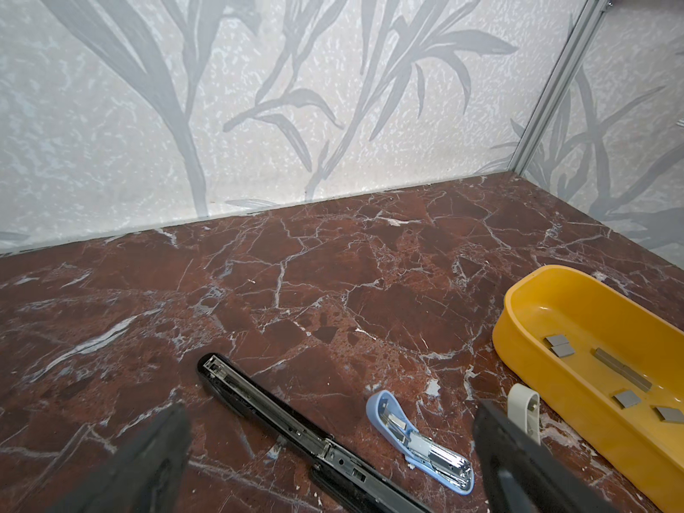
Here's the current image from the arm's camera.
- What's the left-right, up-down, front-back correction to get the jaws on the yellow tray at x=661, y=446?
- The yellow tray is 10 inches right, 5 inches down and 3 inches forward.
